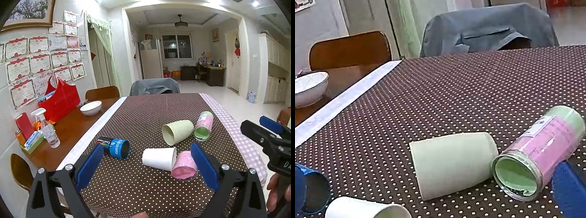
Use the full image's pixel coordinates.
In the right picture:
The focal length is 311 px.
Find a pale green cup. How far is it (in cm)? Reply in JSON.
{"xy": [453, 163], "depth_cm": 35.8}
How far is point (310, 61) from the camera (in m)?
1.359
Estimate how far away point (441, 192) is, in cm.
36.2
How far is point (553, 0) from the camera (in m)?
4.397
